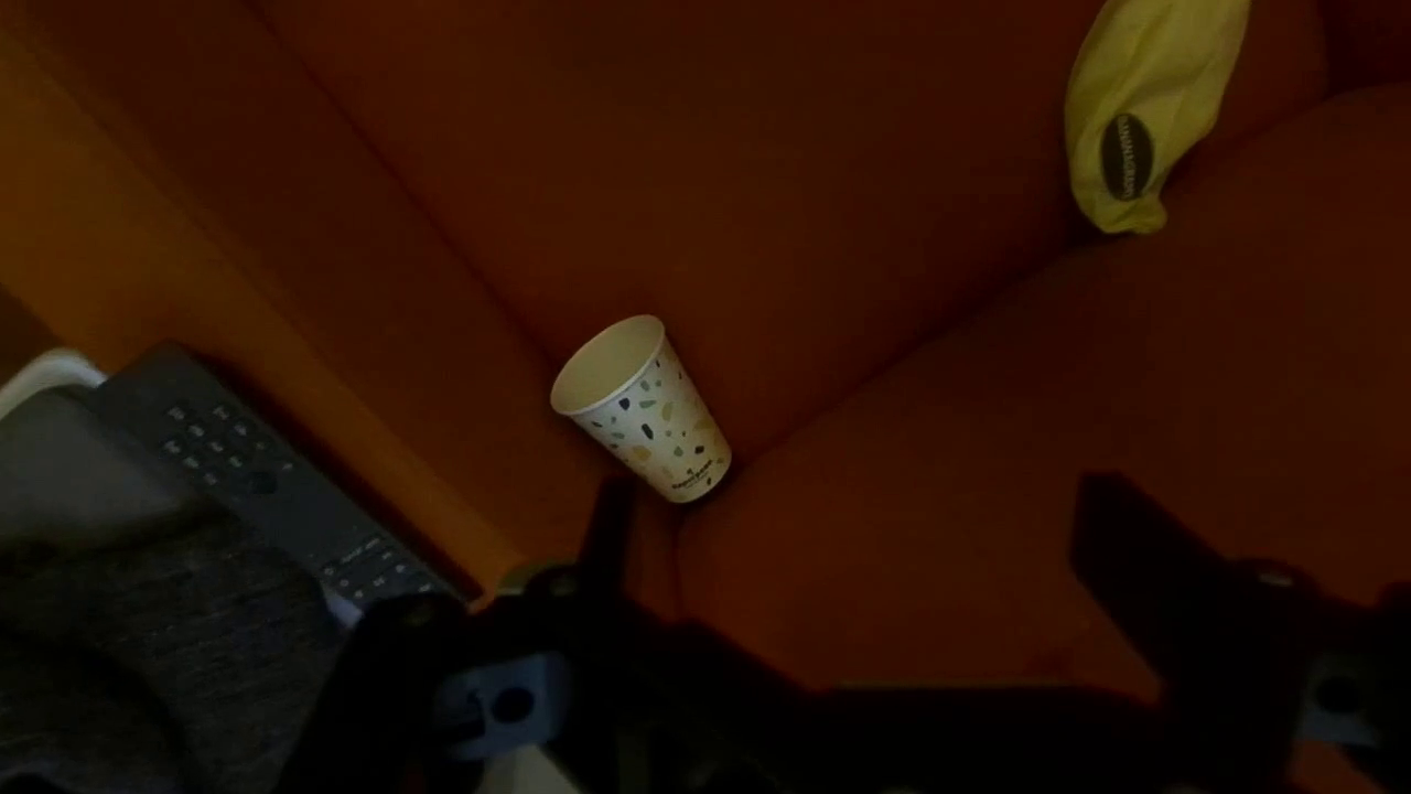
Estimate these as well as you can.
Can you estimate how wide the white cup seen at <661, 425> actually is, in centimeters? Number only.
7.2
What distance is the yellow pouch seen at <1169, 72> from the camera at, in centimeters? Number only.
47.7
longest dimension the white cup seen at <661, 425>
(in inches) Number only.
5.1
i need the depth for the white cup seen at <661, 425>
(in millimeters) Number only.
515
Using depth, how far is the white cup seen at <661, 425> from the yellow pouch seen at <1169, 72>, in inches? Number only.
14.5
